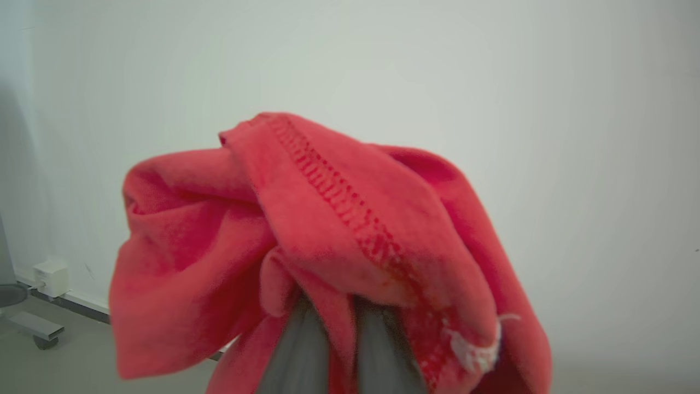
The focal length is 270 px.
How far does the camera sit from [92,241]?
742 millimetres

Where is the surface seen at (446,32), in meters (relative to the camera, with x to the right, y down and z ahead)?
(0.167, -0.317, 0.446)

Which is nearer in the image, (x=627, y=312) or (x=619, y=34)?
(x=619, y=34)

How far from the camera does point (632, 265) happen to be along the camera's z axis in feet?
1.536

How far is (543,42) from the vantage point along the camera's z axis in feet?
1.371

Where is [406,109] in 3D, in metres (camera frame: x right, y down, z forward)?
(0.107, -0.201, 0.491)

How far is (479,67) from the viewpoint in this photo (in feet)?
1.471

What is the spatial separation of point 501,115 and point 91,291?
1.184m

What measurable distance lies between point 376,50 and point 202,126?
401 mm

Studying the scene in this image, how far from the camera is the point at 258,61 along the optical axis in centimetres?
52.6

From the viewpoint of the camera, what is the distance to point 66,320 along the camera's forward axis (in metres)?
0.782

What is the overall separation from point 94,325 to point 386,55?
1097 millimetres

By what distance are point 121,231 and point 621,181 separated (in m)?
1.124

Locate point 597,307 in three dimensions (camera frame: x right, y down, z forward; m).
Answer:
(0.488, 0.174, 0.501)

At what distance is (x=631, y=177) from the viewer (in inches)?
17.15

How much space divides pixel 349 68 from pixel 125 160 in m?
0.591

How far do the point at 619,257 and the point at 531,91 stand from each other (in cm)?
34.7

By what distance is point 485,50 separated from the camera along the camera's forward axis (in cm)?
44.0

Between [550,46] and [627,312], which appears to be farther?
[627,312]

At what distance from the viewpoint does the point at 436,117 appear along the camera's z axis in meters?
0.484

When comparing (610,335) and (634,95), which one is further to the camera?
(610,335)
